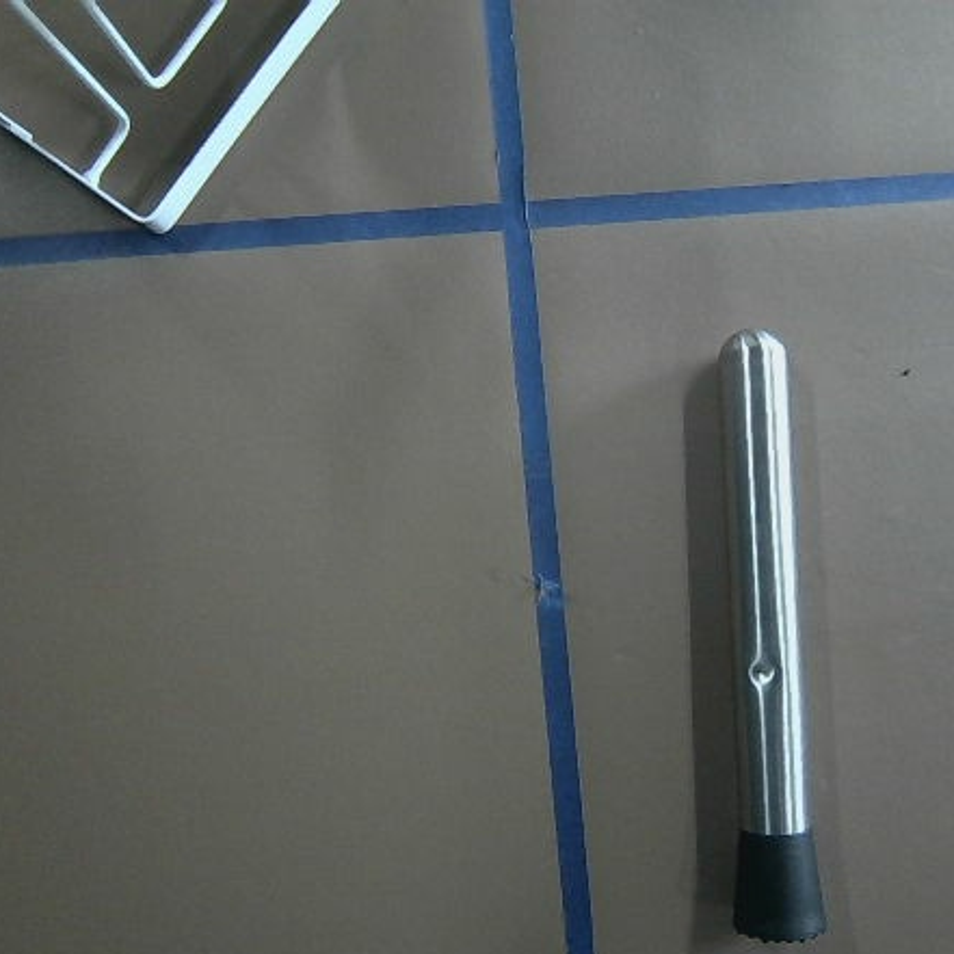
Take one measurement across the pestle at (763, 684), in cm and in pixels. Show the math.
Real span ≈ 20.7 cm
Edge pixels: (739, 331), (781, 942)
Span in pixels = √((781 − 739)² + (942 − 331)²) = 612 px
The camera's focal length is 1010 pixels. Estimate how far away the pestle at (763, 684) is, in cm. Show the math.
Distance = focal length × real span ÷ span in pixels = 1010 × 20.7 ÷ 612 = 34.2 cm
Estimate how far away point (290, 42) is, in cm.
34.9
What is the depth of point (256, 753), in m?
0.35
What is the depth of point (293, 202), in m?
0.35
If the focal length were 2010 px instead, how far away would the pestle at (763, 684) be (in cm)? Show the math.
Distance = focal length × real span ÷ span in pixels = 2010 × 20.7 ÷ 612 = 68.0 cm
